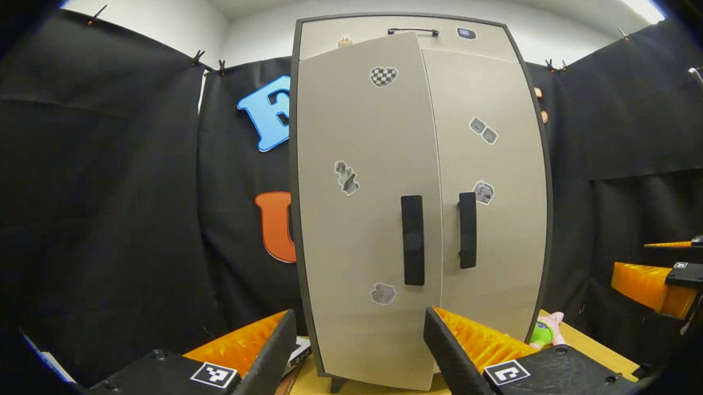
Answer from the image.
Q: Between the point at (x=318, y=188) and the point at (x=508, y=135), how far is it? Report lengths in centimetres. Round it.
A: They're about 35 centimetres apart.
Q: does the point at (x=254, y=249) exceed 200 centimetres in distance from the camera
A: No.
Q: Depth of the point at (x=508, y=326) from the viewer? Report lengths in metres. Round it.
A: I'd say 0.39 metres.
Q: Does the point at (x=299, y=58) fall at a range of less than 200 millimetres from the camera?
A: No.
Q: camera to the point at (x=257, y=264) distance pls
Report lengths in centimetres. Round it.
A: Somewhere near 94 centimetres.
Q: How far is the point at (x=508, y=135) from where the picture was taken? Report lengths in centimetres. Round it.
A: Somewhere near 38 centimetres.
